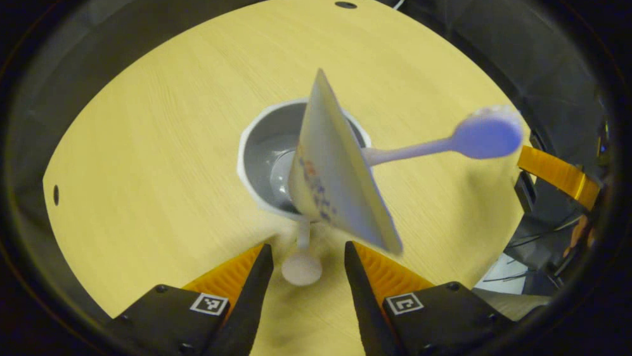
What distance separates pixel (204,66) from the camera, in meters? ~0.236m.
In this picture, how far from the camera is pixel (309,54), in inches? ~9.8in.
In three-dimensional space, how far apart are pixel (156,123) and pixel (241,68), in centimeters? ~15.0cm.
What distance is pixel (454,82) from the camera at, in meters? ~0.265m.
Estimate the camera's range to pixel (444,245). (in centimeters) ~20.1cm.
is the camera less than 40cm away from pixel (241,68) Yes.
